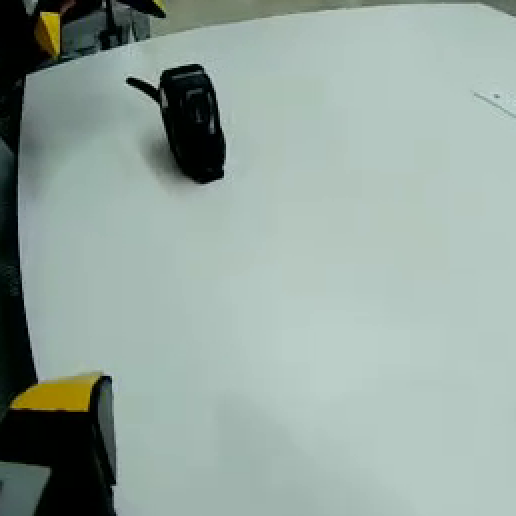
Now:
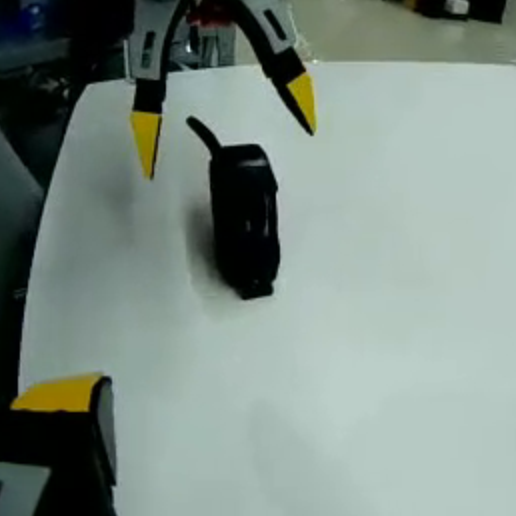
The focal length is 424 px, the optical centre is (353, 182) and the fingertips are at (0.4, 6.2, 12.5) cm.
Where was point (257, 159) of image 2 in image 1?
[195, 71]
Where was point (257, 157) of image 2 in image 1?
[195, 69]
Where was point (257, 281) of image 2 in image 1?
[210, 169]
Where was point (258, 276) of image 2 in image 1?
[210, 165]
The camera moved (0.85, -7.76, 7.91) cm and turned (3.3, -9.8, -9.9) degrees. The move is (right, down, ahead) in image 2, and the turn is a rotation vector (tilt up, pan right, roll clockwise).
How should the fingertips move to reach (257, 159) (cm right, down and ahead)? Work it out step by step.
Match in image 1: (195, 71)
Lens distortion: too large to triangulate
Depth by eye: about 29.2 cm
Right of the camera: about -6.8 cm
Down from the camera: about -1.7 cm
From the fingertips = (right, down, depth) - fingertips = (-6.8, -1.7, 29.2) - (0.4, 6.2, 12.5) = (-7.2, -7.9, 16.7) cm
Between the fingers? no
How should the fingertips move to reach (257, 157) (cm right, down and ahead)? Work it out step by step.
Match in image 1: (195, 69)
Lens distortion: too large to triangulate
Depth by eye: about 29.4 cm
Right of the camera: about -6.8 cm
Down from the camera: about -1.8 cm
From the fingertips = (right, down, depth) - fingertips = (-6.8, -1.8, 29.4) - (0.4, 6.2, 12.5) = (-7.2, -8.0, 16.9) cm
Between the fingers? no
